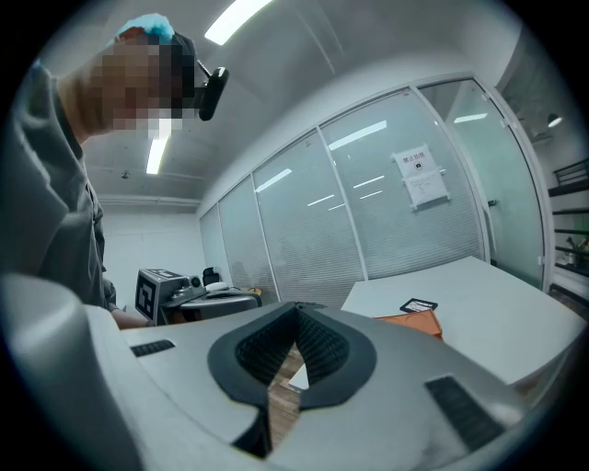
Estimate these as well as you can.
From where the picture was taken, the surface at column 183, row 126 is about 1.7 m away.
The range from the camera to the surface at column 339, row 131 is 1.2 m.
From the lens, the surface at column 168, row 218 is about 2.6 m away.
Measured from the camera, the surface at column 253, row 254 is 1.9 m away.
Checking the surface at column 215, row 283 against the surface at column 237, row 210, the one with less depth is the surface at column 215, row 283.
Between the surface at column 240, row 200 and the surface at column 253, row 254, the distance is 0.9 m.
